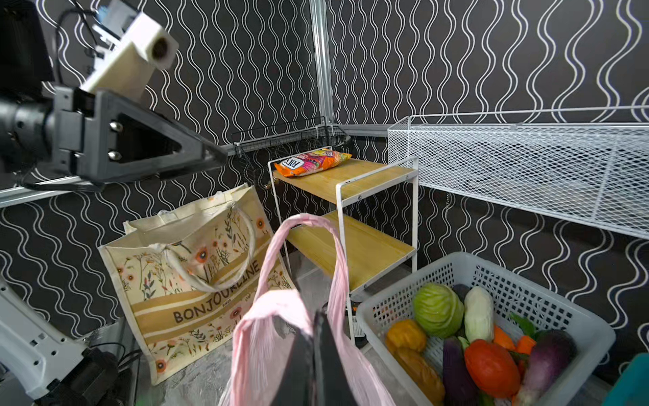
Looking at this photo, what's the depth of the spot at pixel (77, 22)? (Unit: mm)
around 481 mm

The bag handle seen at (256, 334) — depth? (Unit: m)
around 0.107 m

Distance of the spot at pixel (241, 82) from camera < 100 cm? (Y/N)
Y

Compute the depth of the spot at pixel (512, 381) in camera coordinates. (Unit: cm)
around 34.7 cm

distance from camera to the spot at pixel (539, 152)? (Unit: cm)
around 30.5 cm

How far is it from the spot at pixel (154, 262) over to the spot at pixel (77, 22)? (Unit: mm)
around 508 mm

